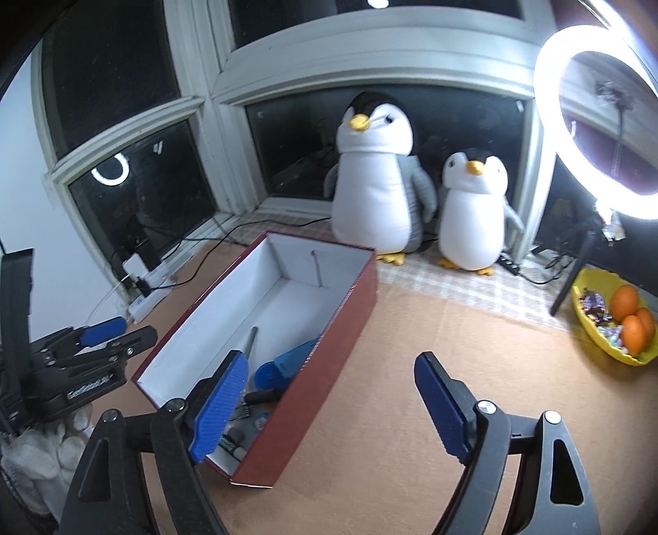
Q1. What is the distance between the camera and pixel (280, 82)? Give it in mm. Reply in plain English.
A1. Pixel (280, 82) sits 376 mm from the camera.

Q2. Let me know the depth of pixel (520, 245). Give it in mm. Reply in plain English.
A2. In this image, the depth of pixel (520, 245) is roughly 381 mm.

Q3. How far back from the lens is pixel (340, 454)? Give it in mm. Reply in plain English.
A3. Pixel (340, 454) sits 240 mm from the camera.

